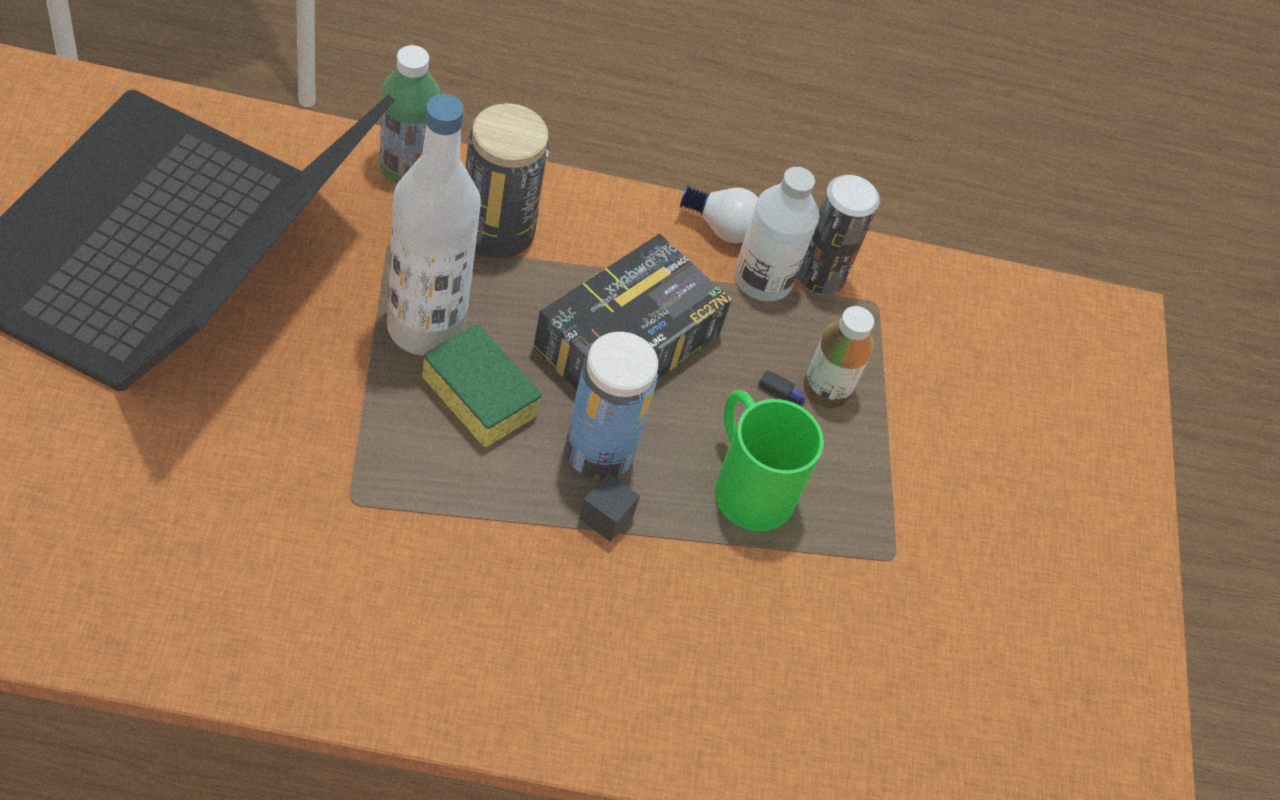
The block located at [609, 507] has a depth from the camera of 1.44 metres.
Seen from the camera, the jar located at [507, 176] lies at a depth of 1.52 metres.
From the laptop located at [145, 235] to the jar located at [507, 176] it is 0.36 metres.
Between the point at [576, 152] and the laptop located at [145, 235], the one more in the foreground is the laptop located at [145, 235].
